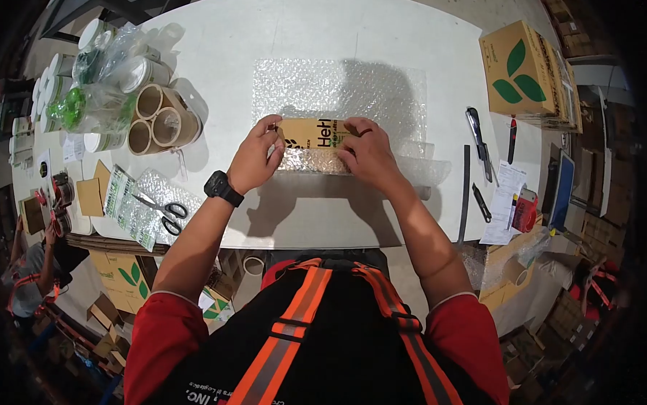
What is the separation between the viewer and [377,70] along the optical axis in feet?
1.57

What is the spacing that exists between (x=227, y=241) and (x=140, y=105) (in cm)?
41.9

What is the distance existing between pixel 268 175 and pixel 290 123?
0.366ft

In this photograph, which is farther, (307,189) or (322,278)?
(307,189)

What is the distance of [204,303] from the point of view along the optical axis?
0.68 metres

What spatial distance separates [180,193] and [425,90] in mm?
718

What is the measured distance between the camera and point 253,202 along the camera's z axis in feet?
1.74

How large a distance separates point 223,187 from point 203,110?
0.960 ft

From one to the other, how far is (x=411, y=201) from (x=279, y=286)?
273mm

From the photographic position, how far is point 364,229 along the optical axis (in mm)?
569

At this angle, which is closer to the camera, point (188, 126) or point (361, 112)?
point (188, 126)

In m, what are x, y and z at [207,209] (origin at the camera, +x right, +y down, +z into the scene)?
(-0.186, 0.010, 0.321)

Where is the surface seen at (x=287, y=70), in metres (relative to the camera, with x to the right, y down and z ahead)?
(-0.081, -0.316, 0.458)

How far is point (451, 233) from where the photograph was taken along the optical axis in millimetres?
603

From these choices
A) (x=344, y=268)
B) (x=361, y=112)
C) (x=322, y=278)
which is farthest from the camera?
(x=361, y=112)

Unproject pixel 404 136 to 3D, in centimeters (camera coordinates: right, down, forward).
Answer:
(20.5, -16.5, 51.9)

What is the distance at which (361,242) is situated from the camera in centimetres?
58.1

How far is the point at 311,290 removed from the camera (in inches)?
11.83

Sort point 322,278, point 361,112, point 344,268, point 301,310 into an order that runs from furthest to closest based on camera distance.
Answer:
point 361,112
point 344,268
point 322,278
point 301,310

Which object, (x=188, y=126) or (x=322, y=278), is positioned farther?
(x=188, y=126)

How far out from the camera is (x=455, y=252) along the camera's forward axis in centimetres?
31.1

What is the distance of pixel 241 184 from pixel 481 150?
661 millimetres

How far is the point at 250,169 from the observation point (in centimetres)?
33.9
